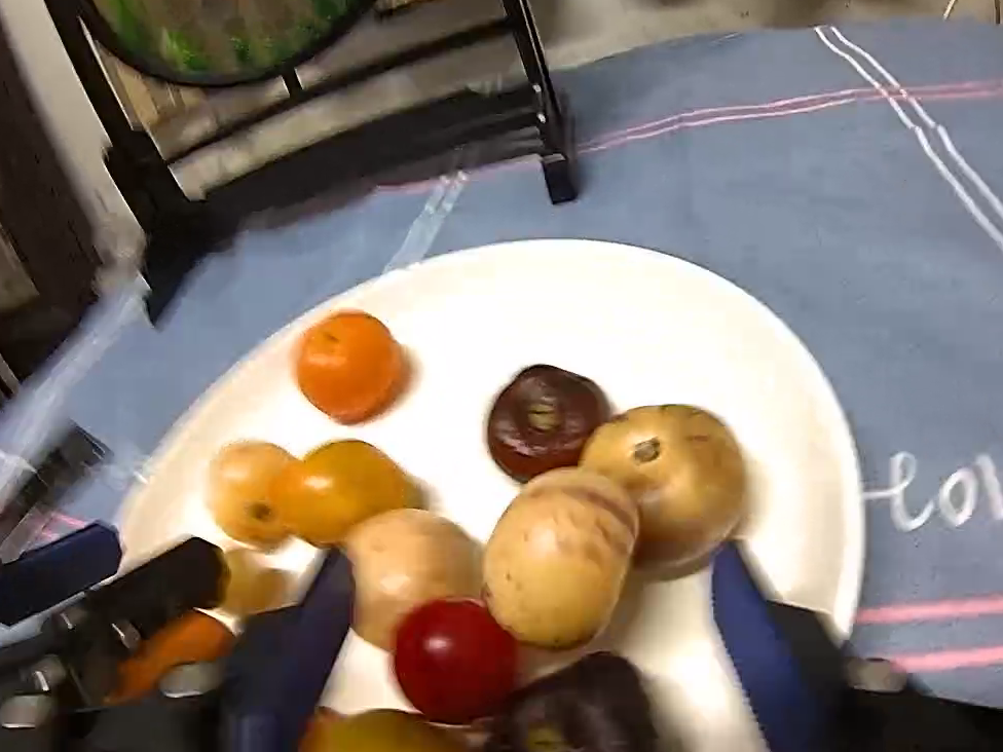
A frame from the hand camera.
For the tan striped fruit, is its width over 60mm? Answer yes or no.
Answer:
No.
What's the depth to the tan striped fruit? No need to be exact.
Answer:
126mm.
